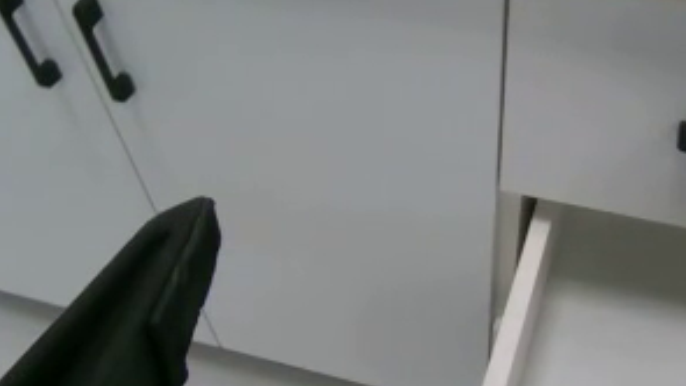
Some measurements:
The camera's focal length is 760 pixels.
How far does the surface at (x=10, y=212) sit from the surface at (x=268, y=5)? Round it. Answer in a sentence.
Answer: The actual distance between the surface at (x=268, y=5) and the surface at (x=10, y=212) is close to 0.54 meters.
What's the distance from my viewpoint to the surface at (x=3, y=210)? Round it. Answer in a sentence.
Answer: The camera sees the surface at (x=3, y=210) at a depth of 1.00 meters.
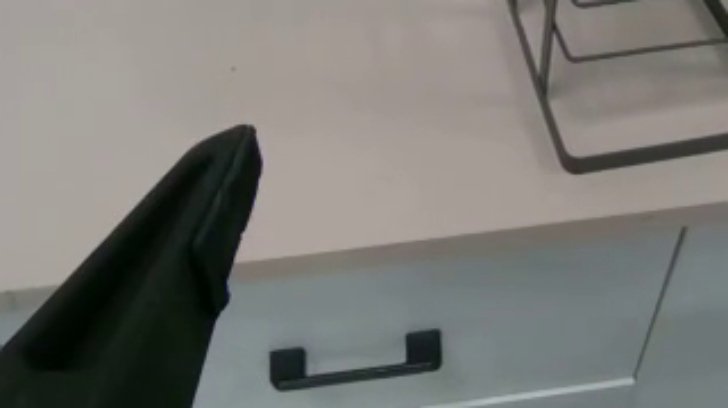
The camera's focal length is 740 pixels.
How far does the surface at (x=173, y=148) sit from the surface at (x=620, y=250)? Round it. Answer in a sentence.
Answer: The actual distance between the surface at (x=620, y=250) and the surface at (x=173, y=148) is close to 0.24 meters.
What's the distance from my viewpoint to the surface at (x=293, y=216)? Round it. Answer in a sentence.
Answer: The camera sees the surface at (x=293, y=216) at a depth of 0.36 meters.
